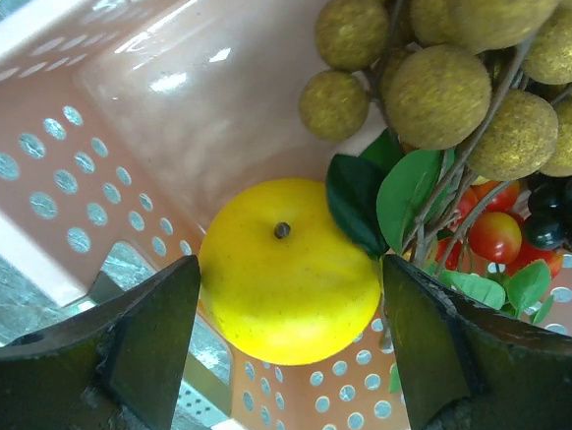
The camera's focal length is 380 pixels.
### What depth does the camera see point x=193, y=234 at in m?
0.197m

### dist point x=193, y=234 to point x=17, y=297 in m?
0.109m

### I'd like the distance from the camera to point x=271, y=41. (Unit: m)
0.165m

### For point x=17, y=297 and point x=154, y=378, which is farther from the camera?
Point x=17, y=297

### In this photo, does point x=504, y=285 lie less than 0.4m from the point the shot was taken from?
Yes

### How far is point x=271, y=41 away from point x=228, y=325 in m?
0.119m

